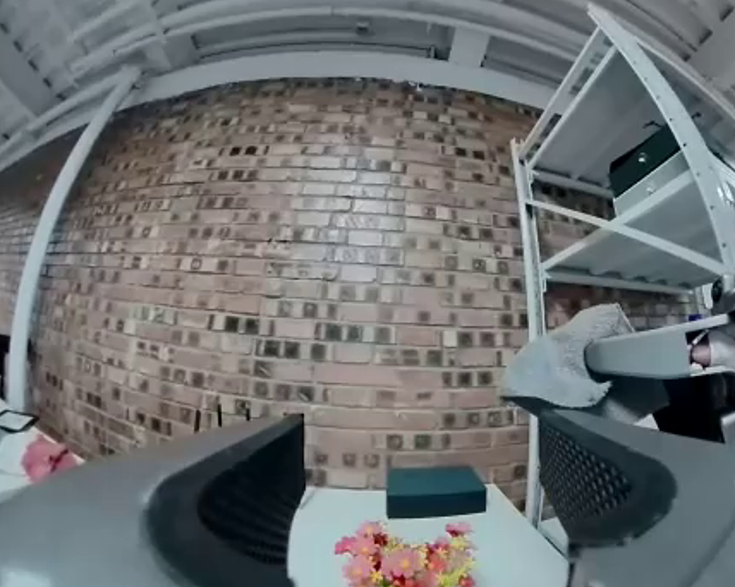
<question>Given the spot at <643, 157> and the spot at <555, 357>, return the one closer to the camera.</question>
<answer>The spot at <555, 357></answer>
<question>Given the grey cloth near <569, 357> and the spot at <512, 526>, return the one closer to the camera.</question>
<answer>The grey cloth near <569, 357></answer>
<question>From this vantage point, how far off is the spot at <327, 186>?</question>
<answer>88.6 centimeters</answer>
